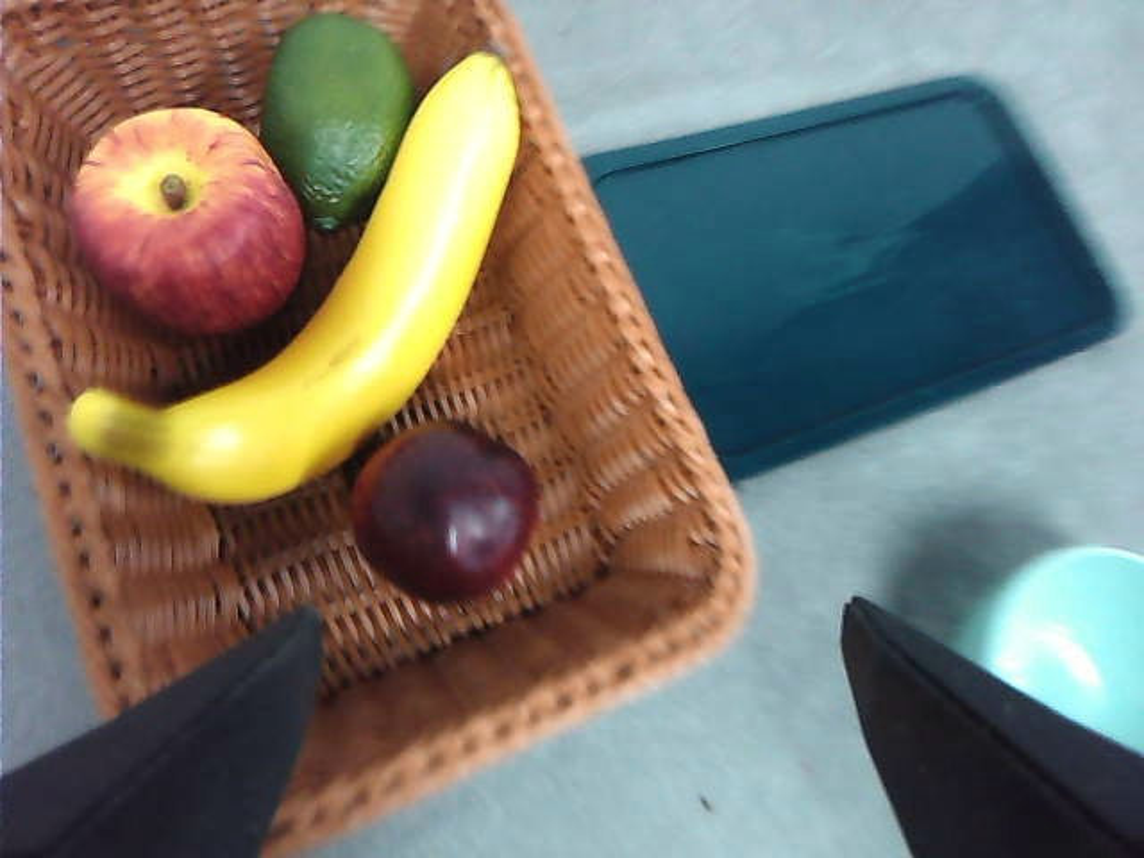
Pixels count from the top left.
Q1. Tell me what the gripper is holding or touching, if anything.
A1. Nothing; its fingers are open

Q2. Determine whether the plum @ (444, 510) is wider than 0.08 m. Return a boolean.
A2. False

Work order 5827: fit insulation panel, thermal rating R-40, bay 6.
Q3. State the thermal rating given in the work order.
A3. The thermal rating is R-40.

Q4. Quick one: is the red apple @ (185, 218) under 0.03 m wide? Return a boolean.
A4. False

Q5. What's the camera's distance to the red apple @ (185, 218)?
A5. 0.252 m.

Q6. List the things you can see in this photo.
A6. There is a basket of fruit, a dark teal tray, a light aqua bowl or cup, and two dark gripper fingers.

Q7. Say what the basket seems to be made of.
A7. Woven wicker or a wicker-like material

